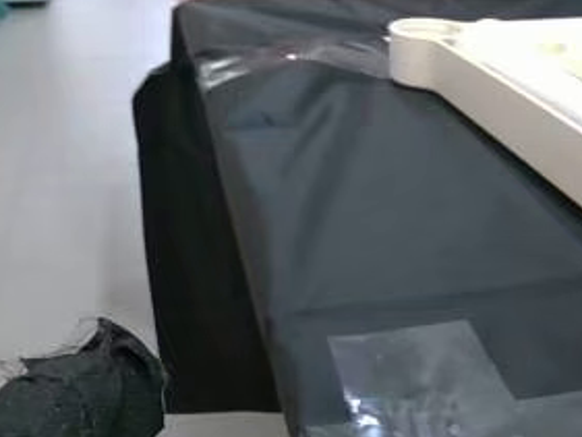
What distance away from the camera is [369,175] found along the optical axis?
17.47 inches

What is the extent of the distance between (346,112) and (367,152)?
0.212 ft

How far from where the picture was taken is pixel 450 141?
1.584ft

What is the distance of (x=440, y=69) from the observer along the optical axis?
0.55 m

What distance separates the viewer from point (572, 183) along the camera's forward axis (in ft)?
1.35

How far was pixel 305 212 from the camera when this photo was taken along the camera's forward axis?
40.6cm

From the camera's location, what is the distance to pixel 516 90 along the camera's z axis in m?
0.46

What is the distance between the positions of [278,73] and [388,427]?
37.1 cm

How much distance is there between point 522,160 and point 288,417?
0.24 meters

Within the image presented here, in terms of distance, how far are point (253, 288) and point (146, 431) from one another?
0.26 m

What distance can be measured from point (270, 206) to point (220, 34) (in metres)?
0.32

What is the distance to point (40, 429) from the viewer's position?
7.9 centimetres

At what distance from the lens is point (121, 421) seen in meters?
0.09

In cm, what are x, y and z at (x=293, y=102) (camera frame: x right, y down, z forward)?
(0.3, -7.4, 54.3)

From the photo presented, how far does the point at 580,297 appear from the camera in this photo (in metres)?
0.33

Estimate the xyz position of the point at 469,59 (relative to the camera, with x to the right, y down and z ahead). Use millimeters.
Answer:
(110, -98, 514)

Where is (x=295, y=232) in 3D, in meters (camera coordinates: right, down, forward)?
(0.003, 0.007, 0.390)
